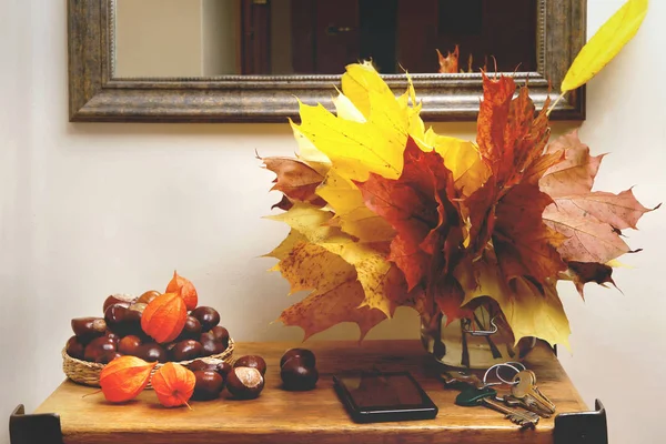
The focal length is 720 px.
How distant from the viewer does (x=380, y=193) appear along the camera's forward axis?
859 millimetres

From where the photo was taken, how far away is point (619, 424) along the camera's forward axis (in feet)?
4.14

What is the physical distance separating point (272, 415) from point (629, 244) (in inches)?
28.5

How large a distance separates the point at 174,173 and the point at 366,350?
0.46m

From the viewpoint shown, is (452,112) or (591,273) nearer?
(591,273)

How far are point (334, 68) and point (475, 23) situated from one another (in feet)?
0.81

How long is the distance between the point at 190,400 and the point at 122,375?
0.31ft

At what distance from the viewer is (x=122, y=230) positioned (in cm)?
128

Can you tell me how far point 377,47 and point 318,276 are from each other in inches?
18.2

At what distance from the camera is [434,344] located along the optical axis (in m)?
1.05

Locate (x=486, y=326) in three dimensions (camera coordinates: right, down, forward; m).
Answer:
(0.21, 0.14, 0.98)

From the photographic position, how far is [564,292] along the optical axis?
49.7 inches

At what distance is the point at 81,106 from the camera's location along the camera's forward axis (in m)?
1.23

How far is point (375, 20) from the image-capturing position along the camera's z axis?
121 centimetres

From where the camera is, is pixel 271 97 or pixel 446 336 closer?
pixel 446 336

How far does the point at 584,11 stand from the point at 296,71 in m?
0.49

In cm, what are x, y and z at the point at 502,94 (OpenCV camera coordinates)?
(19, -15, 83)

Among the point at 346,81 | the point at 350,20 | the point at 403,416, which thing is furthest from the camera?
the point at 350,20

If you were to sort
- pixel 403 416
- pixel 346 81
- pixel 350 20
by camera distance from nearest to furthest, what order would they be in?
pixel 403 416
pixel 346 81
pixel 350 20

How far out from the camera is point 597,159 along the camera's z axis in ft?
3.18

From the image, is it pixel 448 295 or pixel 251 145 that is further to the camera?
pixel 251 145

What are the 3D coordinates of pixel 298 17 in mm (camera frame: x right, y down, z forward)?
(-59, -346, 1213)

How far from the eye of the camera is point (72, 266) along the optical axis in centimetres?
127
